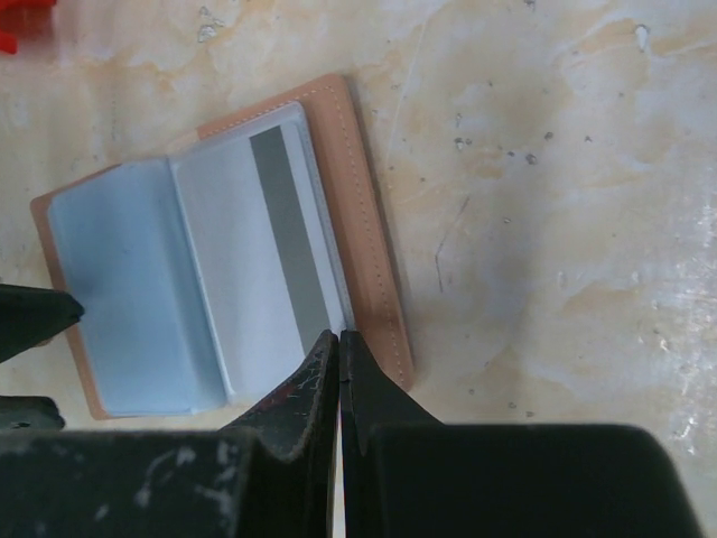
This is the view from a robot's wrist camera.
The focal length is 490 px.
**The spot at (503,100): more than 20 centimeters from the lens or not? (yes/no)**
no

**Which of the spot at (661,77) and the spot at (184,401) is at the front, depth-wise?**
The spot at (661,77), by the look of it.

**For this image, is the spot at (713,129) less than 9 centimeters away from the camera? (yes/no)**
no

**Tell me which of the spot at (86,161) and the spot at (232,164) sits nearer to the lens.**
That's the spot at (232,164).

**Give me the range from the camera to the spot at (605,313).**
Roughly 13.5 centimeters.

**What's the length of the vector from the spot at (661,77) to the spot at (605,313)?**
Approximately 6.3 centimeters.

**Between the spot at (232,164) and the spot at (184,401), what's the distance?**
Looks like 9.2 centimeters.

